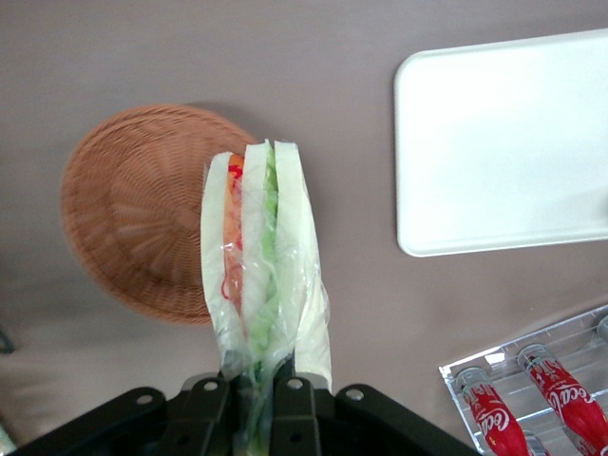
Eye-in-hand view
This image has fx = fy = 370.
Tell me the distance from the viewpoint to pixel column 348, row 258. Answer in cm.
53.8 centimetres
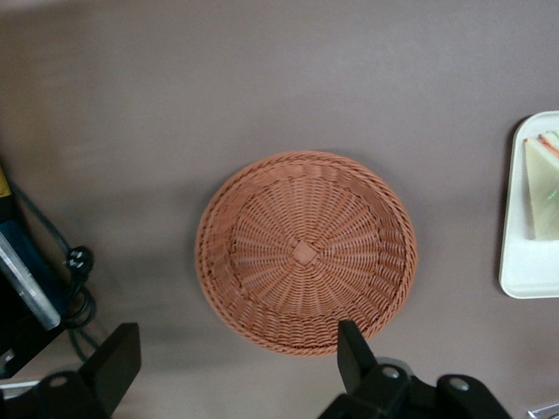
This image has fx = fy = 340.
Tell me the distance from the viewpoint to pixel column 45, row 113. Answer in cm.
46.9 centimetres
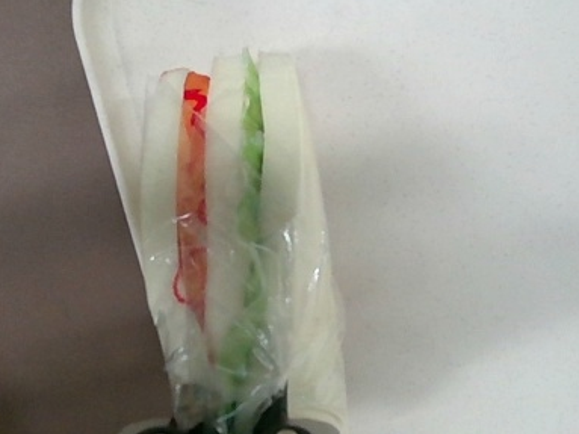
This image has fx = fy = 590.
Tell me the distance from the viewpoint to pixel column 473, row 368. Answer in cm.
24.5 centimetres
